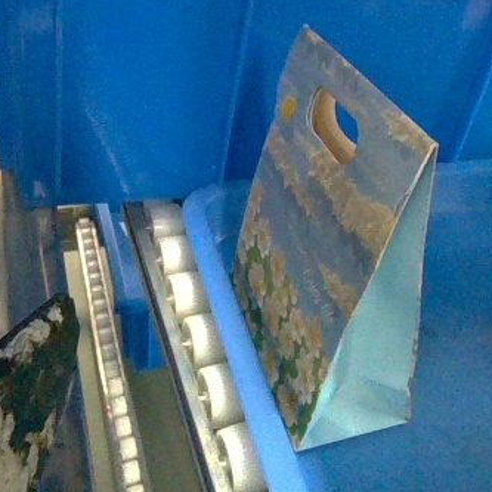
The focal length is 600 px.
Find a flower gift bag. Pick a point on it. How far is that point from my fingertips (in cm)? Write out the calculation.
Where the fingertips would meet: at (327, 311), depth: about 10.0 cm
Flower gift bag: at (330, 246), depth: about 24.1 cm
Forward = object depth - fingertip depth = 24.1 - 10.0 = 14.1 cm
Right of the fingertips: about 1.3 cm
Down from the fingertips: about 0.5 cm
Total distance = sqrt(forward^2 + right^2 + down^2) = sqrt(14.1^2 + 1.3^2 + 0.5^2) = 14.2 cm
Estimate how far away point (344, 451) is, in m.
0.26
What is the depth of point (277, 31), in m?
0.34
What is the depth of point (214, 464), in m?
0.26
